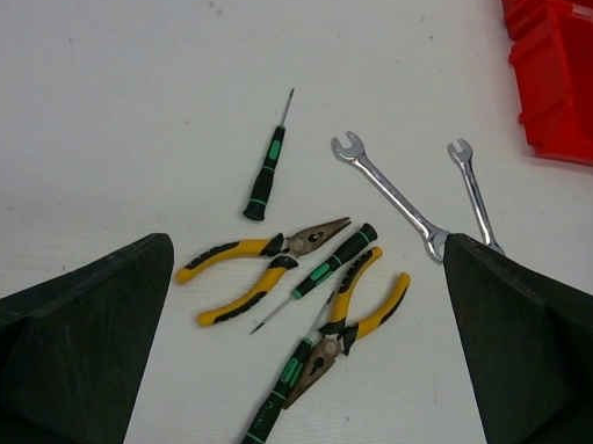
Horizontally speaking, is the small screwdriver at (264,173) right of the tool tip?
[A] No [B] Yes
A
Tell me the along-axis distance from the gripper's tips to the small screwdriver at (264,173).
[A] 7.6 inches [B] 13.8 inches
A
